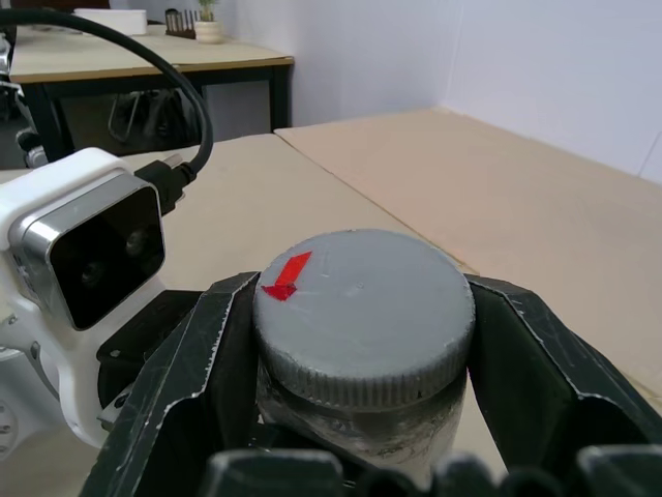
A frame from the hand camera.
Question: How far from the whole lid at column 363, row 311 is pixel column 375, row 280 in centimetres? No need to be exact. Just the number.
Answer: 1

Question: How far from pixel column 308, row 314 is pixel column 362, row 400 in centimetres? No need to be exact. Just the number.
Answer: 2

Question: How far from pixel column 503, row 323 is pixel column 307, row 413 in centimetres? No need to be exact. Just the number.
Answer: 4

